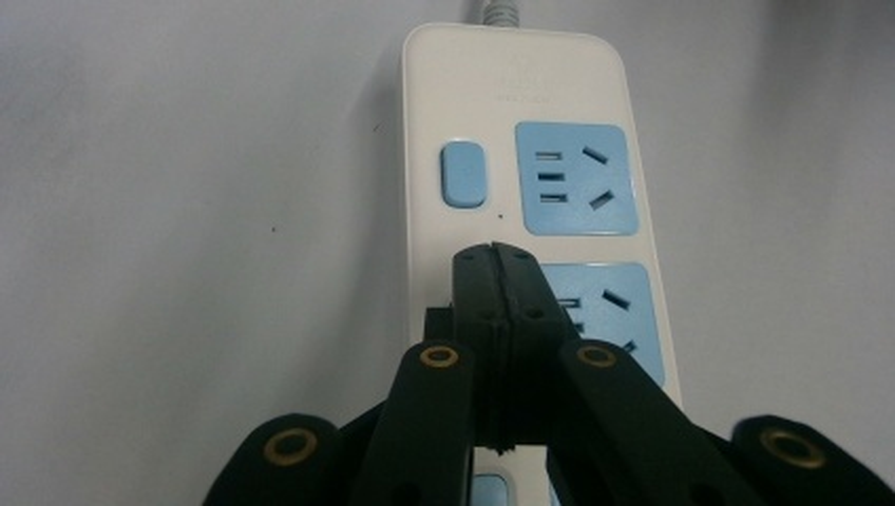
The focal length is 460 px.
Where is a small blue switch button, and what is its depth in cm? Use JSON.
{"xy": [465, 178], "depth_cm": 12.4}
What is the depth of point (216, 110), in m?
0.15
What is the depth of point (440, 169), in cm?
12.5
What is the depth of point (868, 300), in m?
0.17
